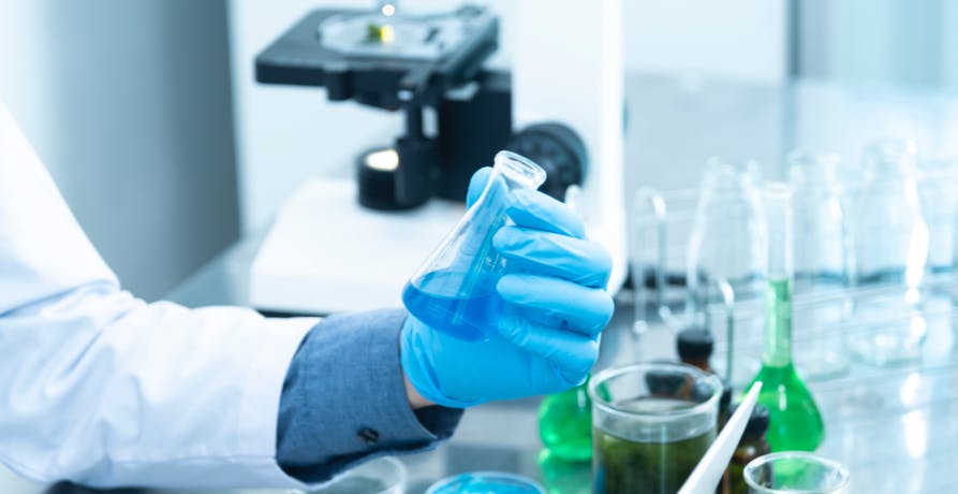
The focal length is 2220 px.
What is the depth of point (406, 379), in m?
1.291
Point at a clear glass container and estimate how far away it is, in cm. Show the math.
Position in the image: (777, 340)
Endpoints: (772, 184), (792, 448)
Size in the image = sqrt((792 - 772)**2 + (448 - 184)**2) = 265 px
Actual size ~ 15.5 cm
Distance from the camera = focal length * actual size / size in the image = 2220 * 15.5 / 265 = 129.8 cm
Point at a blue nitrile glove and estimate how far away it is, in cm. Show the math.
Position in the image: (529, 315)
Endpoints: (450, 405), (583, 224)
Size in the image = sqrt((583 - 450)**2 + (405 - 224)**2) = 225 px
Actual size ~ 11.9 cm
Distance from the camera = focal length * actual size / size in the image = 2220 * 11.9 / 225 = 117.4 cm
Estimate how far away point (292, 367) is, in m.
1.334
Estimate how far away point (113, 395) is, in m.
1.322
